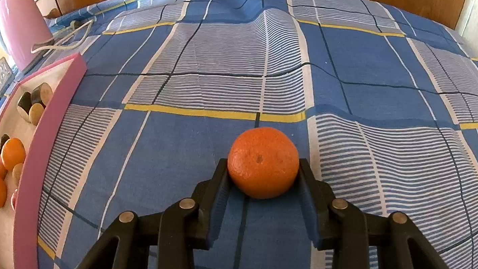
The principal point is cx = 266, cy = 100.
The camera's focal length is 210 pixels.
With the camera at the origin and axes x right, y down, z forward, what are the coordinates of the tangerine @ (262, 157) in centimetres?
(0.0, 2.3, 9.8)

